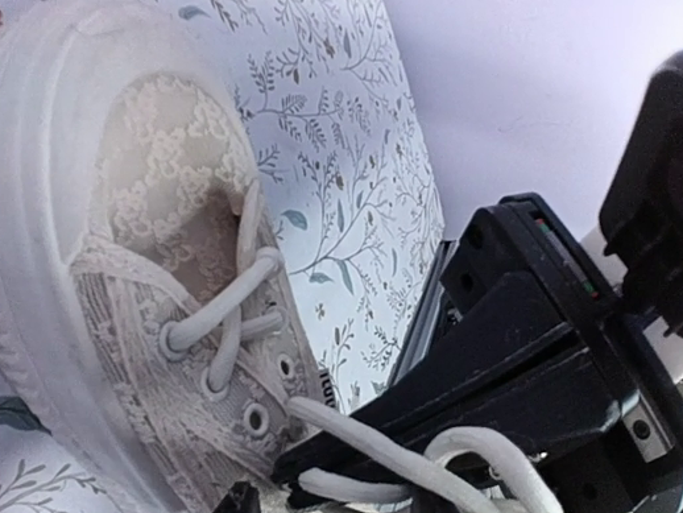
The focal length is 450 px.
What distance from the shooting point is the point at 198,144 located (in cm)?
11.8

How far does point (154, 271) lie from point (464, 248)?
0.297ft

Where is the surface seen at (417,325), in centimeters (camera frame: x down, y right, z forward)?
(6.8, 7.6, 44.3)

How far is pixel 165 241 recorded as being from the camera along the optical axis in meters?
0.12

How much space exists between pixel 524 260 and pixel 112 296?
0.10m

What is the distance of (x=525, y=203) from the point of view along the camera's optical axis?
0.421 feet

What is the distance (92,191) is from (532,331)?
10.3 cm

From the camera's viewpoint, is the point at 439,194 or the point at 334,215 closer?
the point at 334,215

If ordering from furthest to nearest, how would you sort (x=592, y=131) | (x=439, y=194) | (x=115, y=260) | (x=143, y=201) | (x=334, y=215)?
(x=439, y=194) → (x=592, y=131) → (x=334, y=215) → (x=143, y=201) → (x=115, y=260)

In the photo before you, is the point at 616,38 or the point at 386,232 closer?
the point at 386,232

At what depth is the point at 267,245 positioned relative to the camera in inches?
5.43

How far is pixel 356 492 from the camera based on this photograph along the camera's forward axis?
88 millimetres

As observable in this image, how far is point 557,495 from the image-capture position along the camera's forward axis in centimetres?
11.9

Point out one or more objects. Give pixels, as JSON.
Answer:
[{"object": "shoe", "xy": [115, 214]}]

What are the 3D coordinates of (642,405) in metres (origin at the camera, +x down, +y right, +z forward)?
(0.039, 0.081, 0.097)

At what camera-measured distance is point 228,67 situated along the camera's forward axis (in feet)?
0.69

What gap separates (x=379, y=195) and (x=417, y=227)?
0.382ft

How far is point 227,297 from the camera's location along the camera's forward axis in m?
0.10
